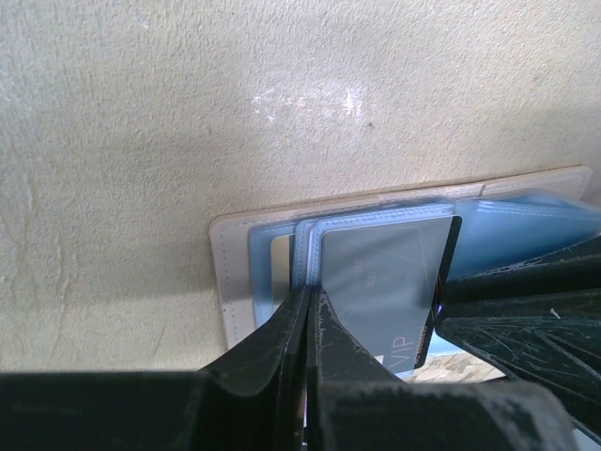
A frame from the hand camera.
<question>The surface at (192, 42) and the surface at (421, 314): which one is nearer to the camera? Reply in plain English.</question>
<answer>Out of the surface at (192, 42) and the surface at (421, 314), closest to the camera is the surface at (192, 42).</answer>
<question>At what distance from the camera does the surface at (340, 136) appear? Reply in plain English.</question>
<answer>In this image, the depth of the surface at (340, 136) is roughly 0.124 meters.</answer>
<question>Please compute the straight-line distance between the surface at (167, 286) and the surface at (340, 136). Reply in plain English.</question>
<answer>The surface at (167, 286) and the surface at (340, 136) are 0.077 meters apart.</answer>
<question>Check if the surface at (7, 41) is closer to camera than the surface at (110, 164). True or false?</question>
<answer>true</answer>
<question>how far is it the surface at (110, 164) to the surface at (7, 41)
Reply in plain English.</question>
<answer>distance from the surface at (110, 164) to the surface at (7, 41) is roughly 0.033 meters</answer>
